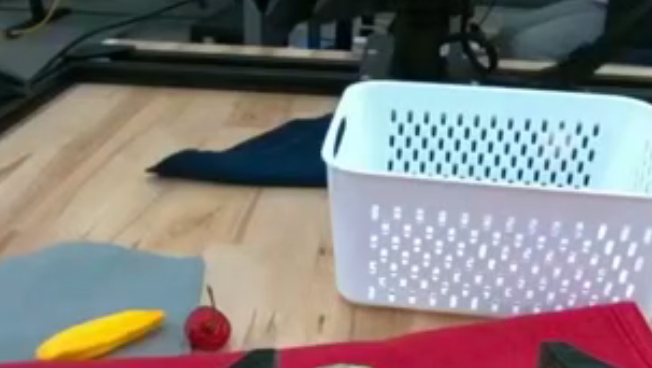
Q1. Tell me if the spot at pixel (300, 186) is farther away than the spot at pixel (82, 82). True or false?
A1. False

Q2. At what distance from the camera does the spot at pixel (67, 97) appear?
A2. 70.6 centimeters

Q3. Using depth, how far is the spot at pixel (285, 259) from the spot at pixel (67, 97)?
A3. 38.3 centimeters

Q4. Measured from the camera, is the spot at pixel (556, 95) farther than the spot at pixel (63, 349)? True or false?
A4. True

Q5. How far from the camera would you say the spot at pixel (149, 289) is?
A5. 38.8 centimeters

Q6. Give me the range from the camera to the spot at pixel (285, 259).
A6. 43.0 centimeters

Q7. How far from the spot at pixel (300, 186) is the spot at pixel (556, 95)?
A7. 19.5 centimeters

